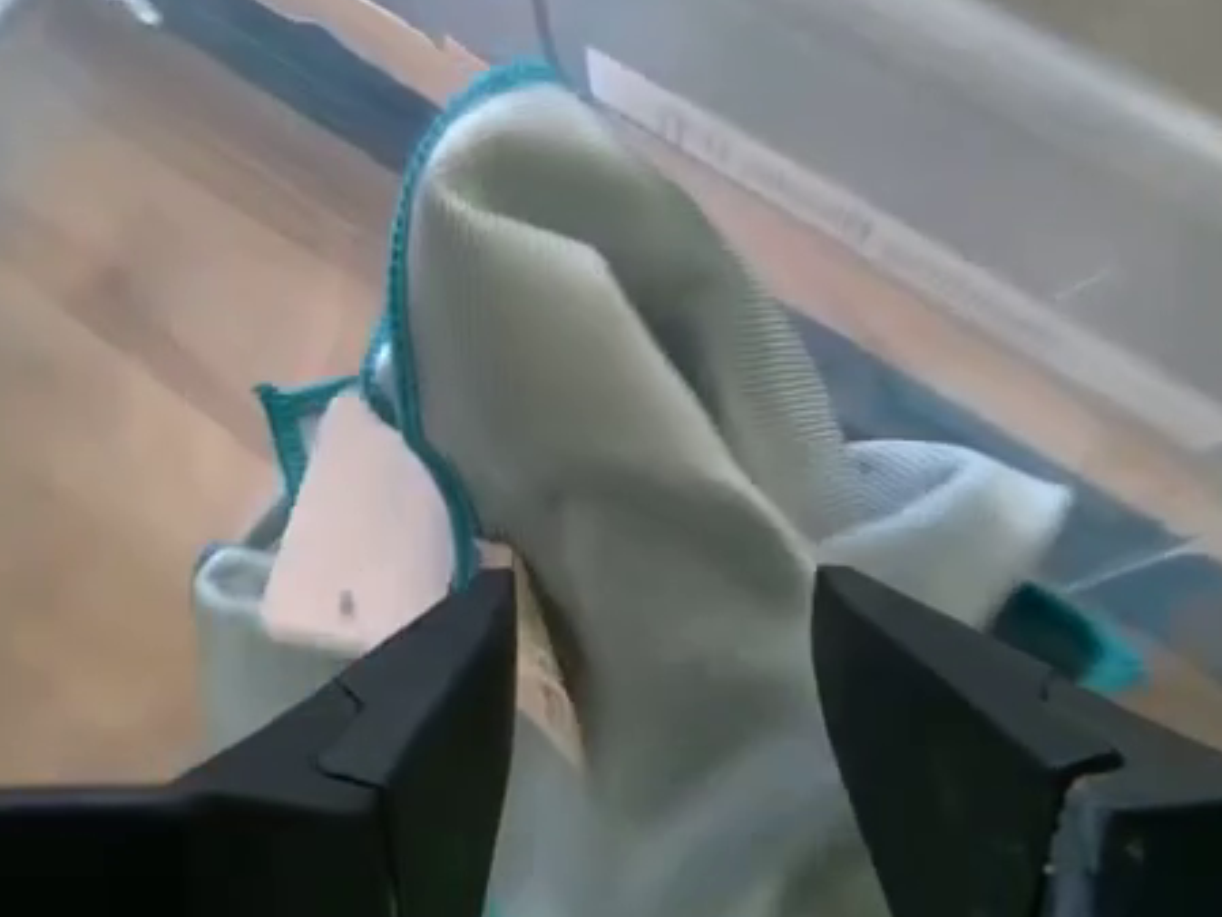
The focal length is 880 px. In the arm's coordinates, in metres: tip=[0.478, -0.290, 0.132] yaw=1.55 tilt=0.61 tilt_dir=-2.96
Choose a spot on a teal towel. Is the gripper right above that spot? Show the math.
Teal towel: pixel (619, 480)
Going straight down, the gripper lands at: (684, 609)
Offset right in the picture ~ -0.008 m
Offset up in the picture ~ 0.017 m
Picture right, in the arm's axes = (cos(yaw), sin(yaw)) = (cos(1.55), sin(1.55)) = (0.021, 1.000)
Picture up, in the arm's axes = (-sin(yaw), cos(yaw)) = (-1.000, 0.021)
Move = offset right * picture right + offset up * picture up = -0.008 * (0.021, 1.000) + 0.017 * (-1.000, 0.021) = (-0.017, -0.008) m
New position = tip + move = (0.478, -0.290) + (-0.017, -0.008) = (0.461, -0.298) m
Length of the move = sqrt((-0.017)**2 + (-0.008)**2) = 0.019 m
Lined up (within 0.02 m)? 0.019 < 0.02, so yes
